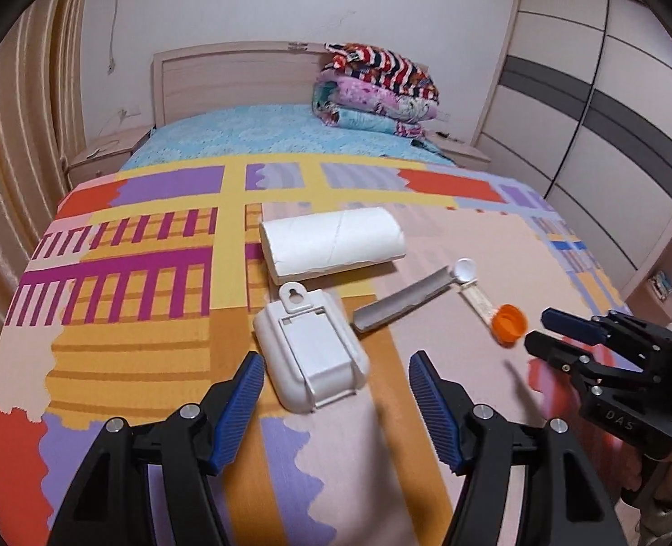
Of the small white cap located at <466, 268> and the patterned mat located at <158, 340>, the shallower in depth is the patterned mat.
Of the spot at <192, 287> and the white plastic case located at <312, 349>, the shallower in depth is the white plastic case located at <312, 349>.
Of the wooden headboard located at <231, 82> and the grey strip located at <402, 304>, the shallower in depth is the grey strip.
Of the spot at <218, 80> and the white paper roll located at <332, 245>, the shallower in depth is the white paper roll located at <332, 245>.
